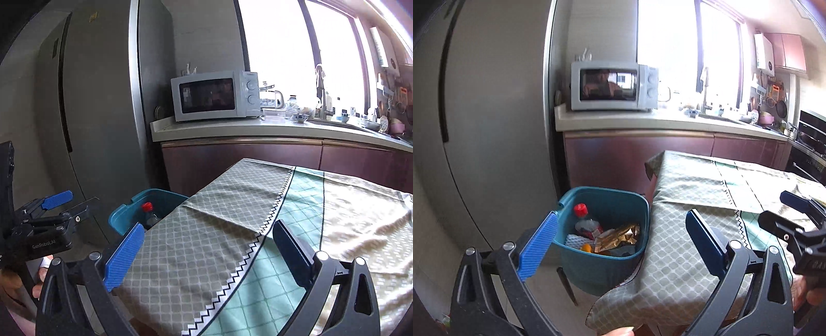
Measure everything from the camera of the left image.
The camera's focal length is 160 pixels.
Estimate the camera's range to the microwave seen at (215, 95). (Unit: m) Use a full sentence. From the lens, the microwave seen at (215, 95) is about 0.709 metres away.
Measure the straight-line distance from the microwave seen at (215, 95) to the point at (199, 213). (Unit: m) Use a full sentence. The point at (199, 213) lies at a distance from the microwave seen at (215, 95) of about 0.650 metres.
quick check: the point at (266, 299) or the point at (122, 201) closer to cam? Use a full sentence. Of the point at (266, 299) and the point at (122, 201), the shallower in depth is the point at (266, 299).
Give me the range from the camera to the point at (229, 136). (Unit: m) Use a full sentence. Along the camera's viewing axis, the point at (229, 136) is 0.608 metres out.
